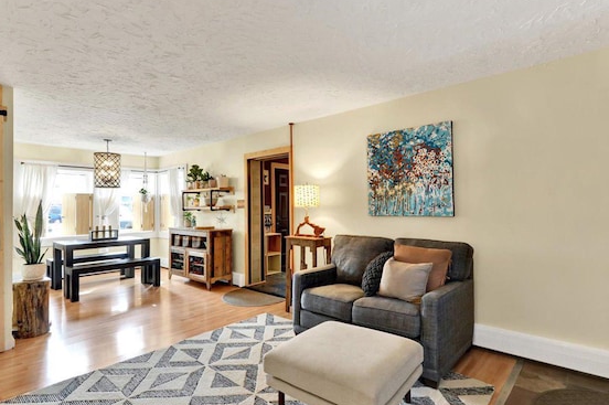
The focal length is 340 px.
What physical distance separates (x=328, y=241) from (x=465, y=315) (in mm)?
1636

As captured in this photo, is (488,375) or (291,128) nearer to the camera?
(488,375)

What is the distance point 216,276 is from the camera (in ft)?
17.4

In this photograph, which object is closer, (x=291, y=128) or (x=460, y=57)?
(x=460, y=57)

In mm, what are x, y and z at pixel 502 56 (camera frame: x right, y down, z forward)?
(1507, -1109, 2615)

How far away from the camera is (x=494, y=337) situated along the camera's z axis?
296 cm

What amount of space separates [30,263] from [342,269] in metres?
3.23

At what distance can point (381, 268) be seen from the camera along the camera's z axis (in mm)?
3020

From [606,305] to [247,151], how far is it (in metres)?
4.41

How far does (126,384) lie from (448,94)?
358 centimetres

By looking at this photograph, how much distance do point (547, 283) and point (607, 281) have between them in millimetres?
359

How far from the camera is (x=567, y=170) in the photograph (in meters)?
2.66

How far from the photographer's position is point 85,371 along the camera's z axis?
259 cm

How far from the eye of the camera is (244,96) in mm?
3448

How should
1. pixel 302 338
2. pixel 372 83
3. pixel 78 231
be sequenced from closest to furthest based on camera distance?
pixel 302 338
pixel 372 83
pixel 78 231

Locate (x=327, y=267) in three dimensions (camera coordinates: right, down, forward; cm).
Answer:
(23, 67, 349)

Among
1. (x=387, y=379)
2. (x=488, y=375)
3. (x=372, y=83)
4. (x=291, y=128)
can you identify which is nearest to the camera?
(x=387, y=379)

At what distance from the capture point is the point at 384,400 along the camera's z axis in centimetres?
173

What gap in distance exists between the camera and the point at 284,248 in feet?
21.9

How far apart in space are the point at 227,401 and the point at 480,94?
316 cm

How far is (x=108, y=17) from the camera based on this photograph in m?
1.97

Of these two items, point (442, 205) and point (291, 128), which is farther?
point (291, 128)

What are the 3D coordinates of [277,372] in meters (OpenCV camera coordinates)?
(-0.16, 0.98, 1.96)
